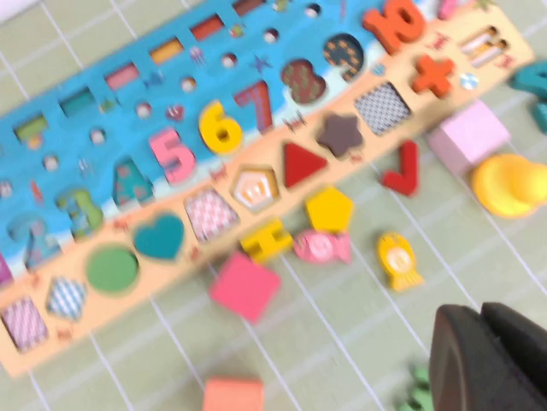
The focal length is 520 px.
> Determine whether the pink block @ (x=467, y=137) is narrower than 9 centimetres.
Yes
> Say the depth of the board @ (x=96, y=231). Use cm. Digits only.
39.0
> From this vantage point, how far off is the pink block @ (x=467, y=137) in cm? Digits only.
37.8
